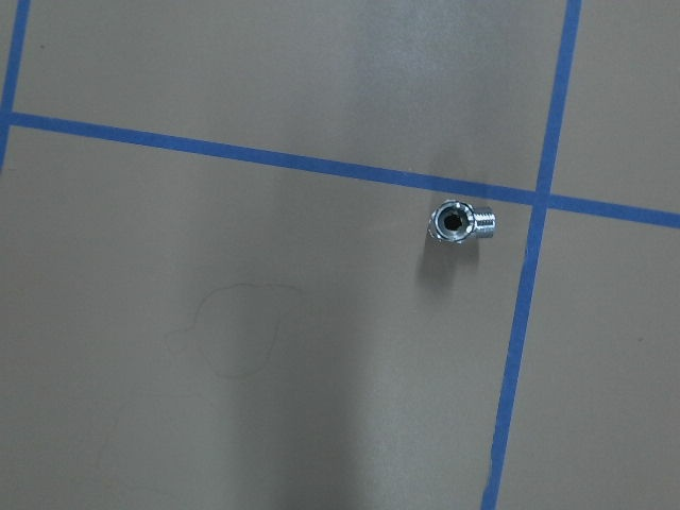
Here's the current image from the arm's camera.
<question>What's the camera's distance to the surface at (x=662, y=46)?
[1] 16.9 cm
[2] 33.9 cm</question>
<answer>[2]</answer>
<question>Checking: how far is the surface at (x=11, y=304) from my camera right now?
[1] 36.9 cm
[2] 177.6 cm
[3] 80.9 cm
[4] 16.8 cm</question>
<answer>[1]</answer>
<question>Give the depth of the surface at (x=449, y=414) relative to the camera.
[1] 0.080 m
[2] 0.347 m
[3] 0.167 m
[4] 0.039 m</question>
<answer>[2]</answer>
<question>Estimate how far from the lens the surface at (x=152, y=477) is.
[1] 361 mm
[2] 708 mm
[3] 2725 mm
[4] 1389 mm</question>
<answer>[1]</answer>
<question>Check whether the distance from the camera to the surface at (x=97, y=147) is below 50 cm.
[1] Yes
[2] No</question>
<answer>[1]</answer>
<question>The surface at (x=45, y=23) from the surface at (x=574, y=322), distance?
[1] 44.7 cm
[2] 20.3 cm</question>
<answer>[1]</answer>
